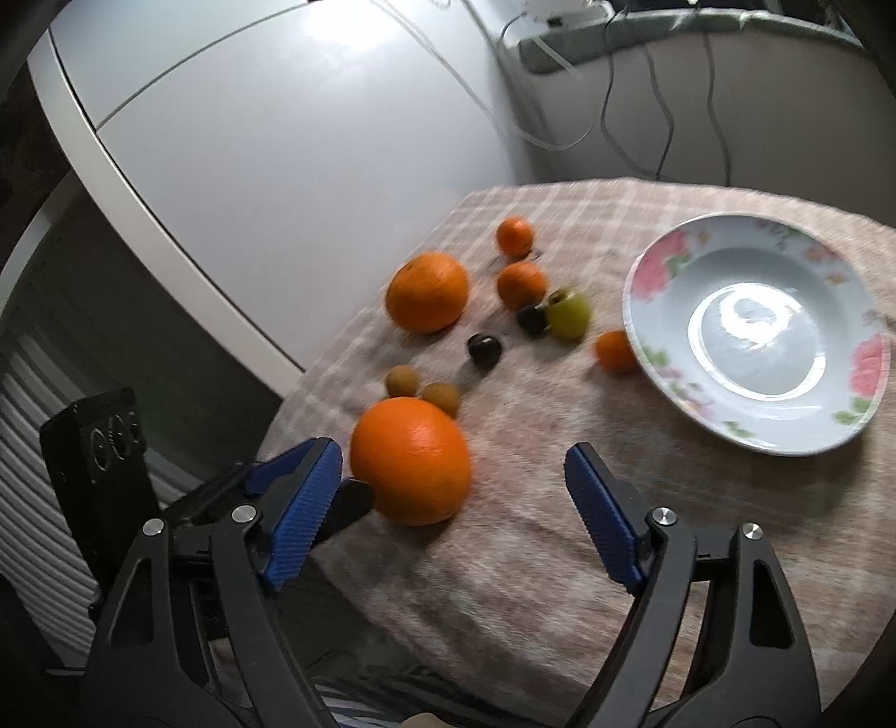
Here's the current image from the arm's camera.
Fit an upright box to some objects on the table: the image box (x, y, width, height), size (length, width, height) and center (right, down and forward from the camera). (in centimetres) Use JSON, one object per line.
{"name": "green fruit", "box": [545, 288, 46, 52], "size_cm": [3.1, 2.1, 2.5], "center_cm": [8.0, -3.1, 21.5]}
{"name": "dark round fruit", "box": [467, 334, 36, 35], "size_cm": [2.1, 1.5, 1.8], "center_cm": [2.7, -0.8, 23.7]}

